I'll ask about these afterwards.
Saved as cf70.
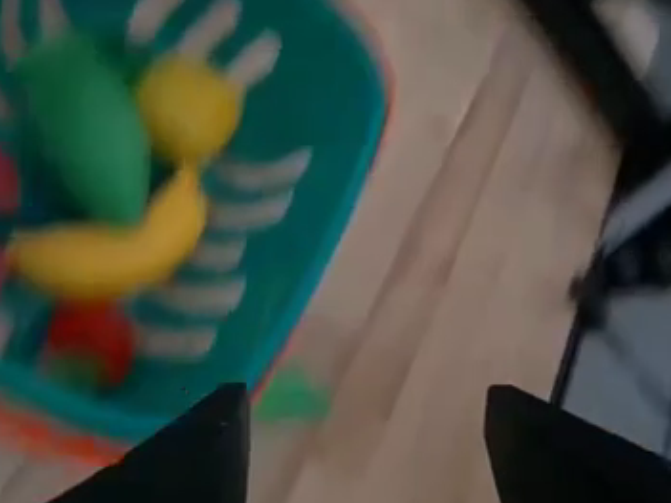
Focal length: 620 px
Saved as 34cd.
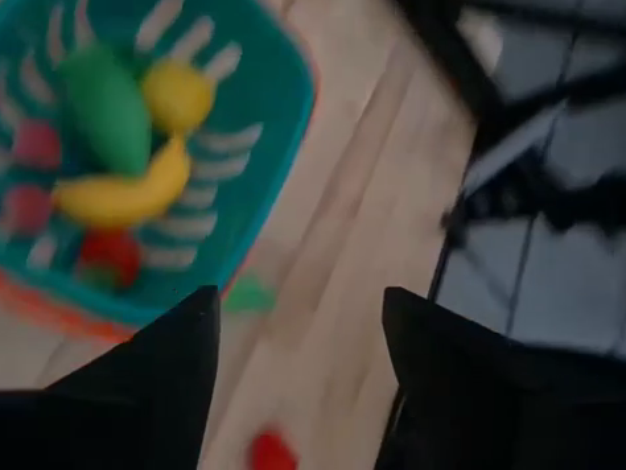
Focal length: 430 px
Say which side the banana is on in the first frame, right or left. Left
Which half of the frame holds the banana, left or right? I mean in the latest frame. Left
